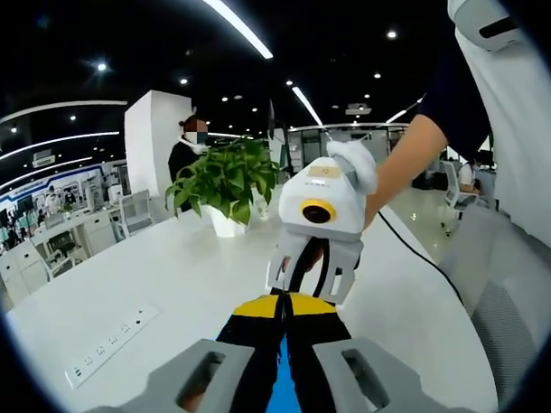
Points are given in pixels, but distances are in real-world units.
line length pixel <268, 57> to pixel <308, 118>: 3.480 metres
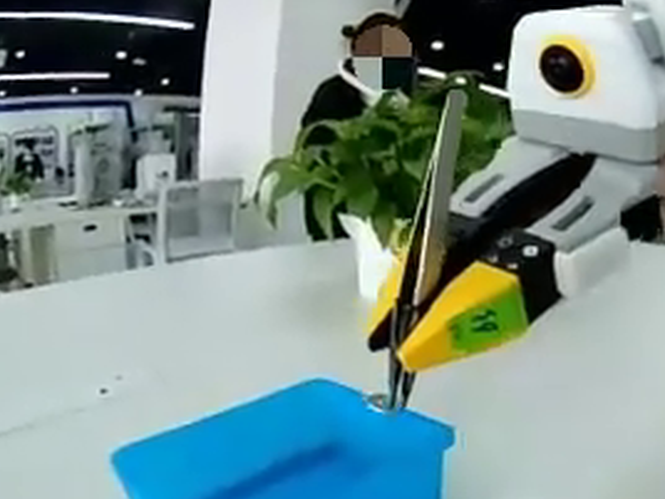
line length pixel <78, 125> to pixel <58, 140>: 0.301 metres
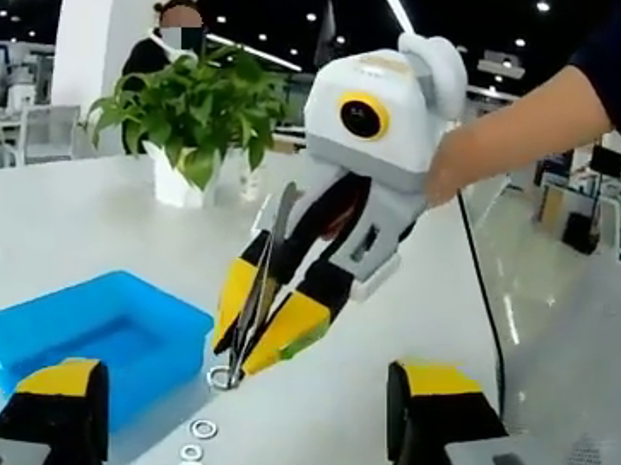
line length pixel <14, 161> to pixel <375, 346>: 2.693 metres
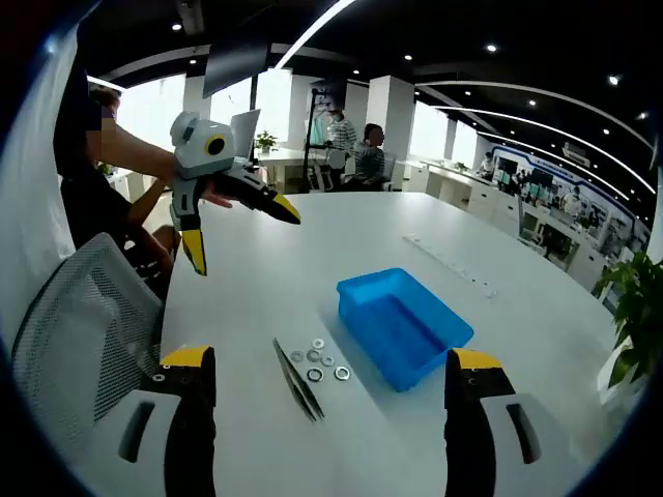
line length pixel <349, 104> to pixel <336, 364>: 4.971 metres
